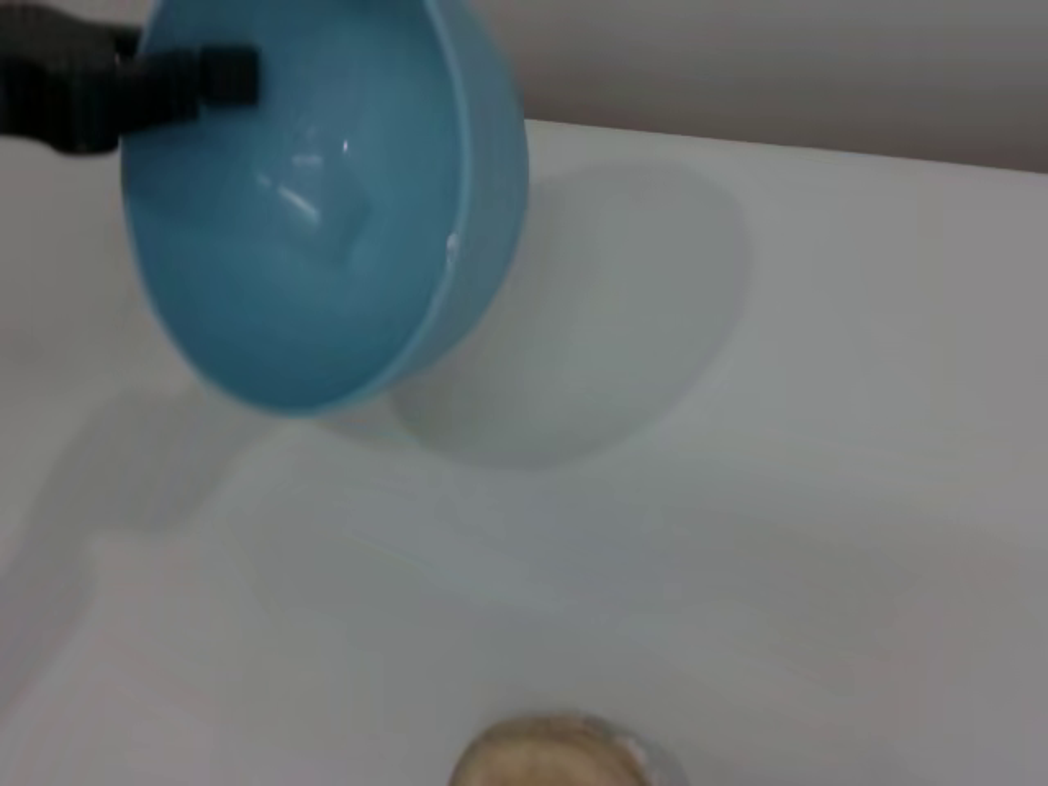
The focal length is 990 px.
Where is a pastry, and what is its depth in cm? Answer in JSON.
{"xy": [551, 752], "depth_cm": 28.7}
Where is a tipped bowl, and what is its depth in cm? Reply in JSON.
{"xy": [328, 213], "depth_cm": 33.0}
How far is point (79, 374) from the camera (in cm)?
51.4
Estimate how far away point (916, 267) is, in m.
0.363
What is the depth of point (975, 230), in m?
0.362
